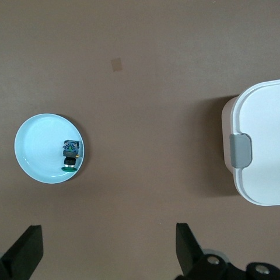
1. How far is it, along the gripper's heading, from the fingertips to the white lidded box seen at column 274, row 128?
approximately 9.8 in
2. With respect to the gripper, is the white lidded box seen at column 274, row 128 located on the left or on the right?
right
